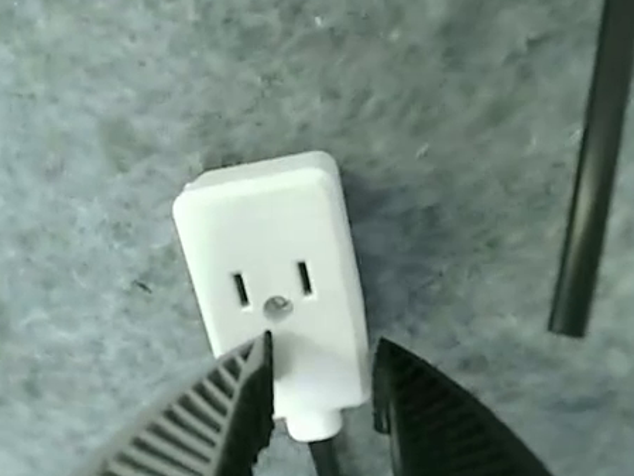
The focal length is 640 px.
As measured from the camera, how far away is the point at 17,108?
0.111 metres

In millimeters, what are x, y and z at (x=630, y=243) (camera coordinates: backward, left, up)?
(-119, -58, -1)

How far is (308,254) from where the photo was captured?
0.353ft

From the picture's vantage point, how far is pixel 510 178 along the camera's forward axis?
0.115m

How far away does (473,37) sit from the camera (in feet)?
0.352

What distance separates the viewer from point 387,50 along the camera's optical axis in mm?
108

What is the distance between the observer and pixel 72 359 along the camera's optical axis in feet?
0.414

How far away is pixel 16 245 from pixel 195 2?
55 mm

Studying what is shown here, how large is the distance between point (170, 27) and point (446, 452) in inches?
3.13

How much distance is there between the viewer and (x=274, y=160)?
0.112 m

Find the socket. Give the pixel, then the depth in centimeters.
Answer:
[270, 277], 11.0 centimeters

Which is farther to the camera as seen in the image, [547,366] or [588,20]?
[547,366]

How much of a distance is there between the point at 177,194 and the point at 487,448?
67 mm

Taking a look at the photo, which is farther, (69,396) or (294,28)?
(69,396)

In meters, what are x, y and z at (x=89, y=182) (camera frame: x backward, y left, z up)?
(-0.115, 0.041, 0.010)

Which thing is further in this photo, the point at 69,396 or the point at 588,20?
the point at 69,396

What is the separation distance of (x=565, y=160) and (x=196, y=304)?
73 mm

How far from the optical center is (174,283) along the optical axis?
0.121m
